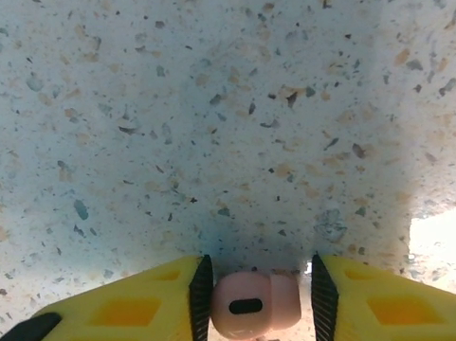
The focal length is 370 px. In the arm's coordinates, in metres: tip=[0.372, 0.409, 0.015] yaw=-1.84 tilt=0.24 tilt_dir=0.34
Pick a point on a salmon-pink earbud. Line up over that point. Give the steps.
Salmon-pink earbud: at (254, 305)
Where the gripper would land: (260, 275)
Offset right in the picture: about 0.000 m
Offset up in the picture: about 0.000 m
Picture right, in the arm's axes = (cos(yaw), sin(yaw)) = (cos(-1.84), sin(-1.84)) = (-0.266, -0.964)
Picture up, in the arm's axes = (-sin(yaw), cos(yaw)) = (0.964, -0.266)
Move = offset right * picture right + offset up * picture up = 0.000 * (-0.266, -0.964) + 0.000 * (0.964, -0.266) = (0.000, 0.000) m
Target = tip + move = (0.372, 0.409) + (0.000, 0.000) = (0.372, 0.409) m
Distance to move = sqrt(0.000^2 + 0.000^2) = 0.000 m
Lined up to begin with (within 0.02 m)? 0.000 < 0.02, so yes
